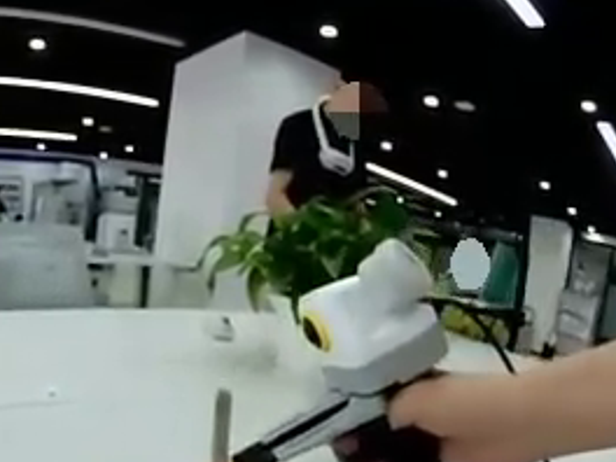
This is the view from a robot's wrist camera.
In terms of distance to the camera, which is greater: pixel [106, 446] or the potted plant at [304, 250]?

The potted plant at [304, 250]

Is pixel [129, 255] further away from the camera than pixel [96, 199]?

No

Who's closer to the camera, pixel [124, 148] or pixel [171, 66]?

Pixel [171, 66]

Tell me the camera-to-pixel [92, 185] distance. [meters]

~4.78m

